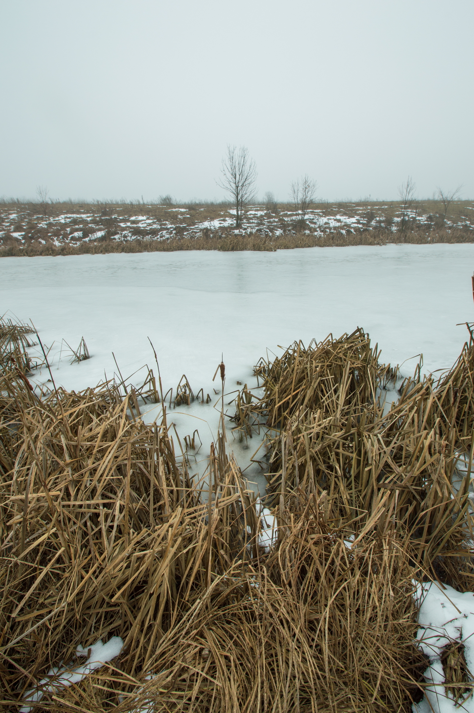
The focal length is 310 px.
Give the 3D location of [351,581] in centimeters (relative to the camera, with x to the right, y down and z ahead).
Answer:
(32, 63, 86)

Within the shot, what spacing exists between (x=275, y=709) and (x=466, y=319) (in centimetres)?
360

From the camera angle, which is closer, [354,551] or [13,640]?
[13,640]

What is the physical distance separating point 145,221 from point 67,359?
66.2 ft

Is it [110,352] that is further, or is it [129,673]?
[110,352]

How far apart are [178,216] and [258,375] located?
74.5 feet

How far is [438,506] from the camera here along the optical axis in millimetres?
1107

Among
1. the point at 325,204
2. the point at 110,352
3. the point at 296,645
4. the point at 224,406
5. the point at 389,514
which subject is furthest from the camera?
the point at 325,204

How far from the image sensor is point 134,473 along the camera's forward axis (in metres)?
1.20

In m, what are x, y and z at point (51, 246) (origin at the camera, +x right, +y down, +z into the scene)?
(-7.29, -4.33, 12.05)

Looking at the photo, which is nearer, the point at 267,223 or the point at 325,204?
the point at 267,223

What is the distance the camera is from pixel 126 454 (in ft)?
3.75

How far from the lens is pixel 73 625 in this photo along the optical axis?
0.84m

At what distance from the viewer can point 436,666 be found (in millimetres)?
782

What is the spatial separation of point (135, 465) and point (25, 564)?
424 mm

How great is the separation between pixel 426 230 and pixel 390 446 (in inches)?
840

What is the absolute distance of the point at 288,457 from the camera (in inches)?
51.4

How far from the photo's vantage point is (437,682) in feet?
2.49

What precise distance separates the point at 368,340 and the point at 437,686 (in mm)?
1636

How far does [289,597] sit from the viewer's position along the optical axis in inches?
32.9

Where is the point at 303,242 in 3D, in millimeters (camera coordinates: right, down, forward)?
(2579, -4418, 11914)

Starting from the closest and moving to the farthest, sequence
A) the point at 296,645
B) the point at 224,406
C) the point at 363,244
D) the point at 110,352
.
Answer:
the point at 296,645 → the point at 224,406 → the point at 110,352 → the point at 363,244

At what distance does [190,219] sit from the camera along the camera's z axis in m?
21.0
